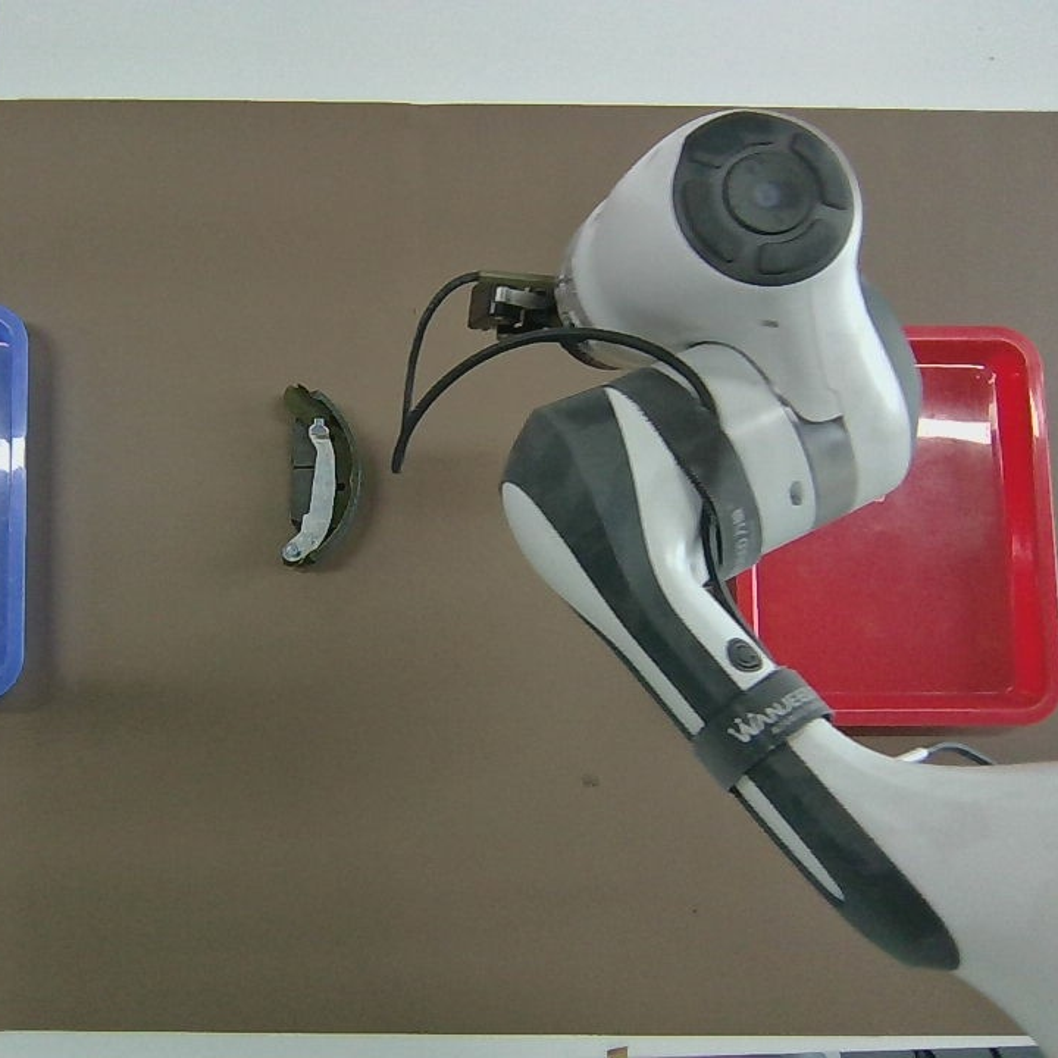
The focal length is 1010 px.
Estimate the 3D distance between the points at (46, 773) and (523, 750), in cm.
39.8
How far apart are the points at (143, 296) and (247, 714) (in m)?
0.376
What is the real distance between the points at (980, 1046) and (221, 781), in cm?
65.1
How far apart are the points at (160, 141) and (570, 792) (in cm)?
66.8
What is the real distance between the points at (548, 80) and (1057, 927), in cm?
79.8
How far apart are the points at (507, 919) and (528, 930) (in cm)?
1.9
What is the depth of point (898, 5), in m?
0.918
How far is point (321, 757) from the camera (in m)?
0.837
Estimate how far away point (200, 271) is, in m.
0.884
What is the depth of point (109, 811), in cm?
83.2
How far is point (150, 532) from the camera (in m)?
0.855
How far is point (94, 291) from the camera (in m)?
0.884
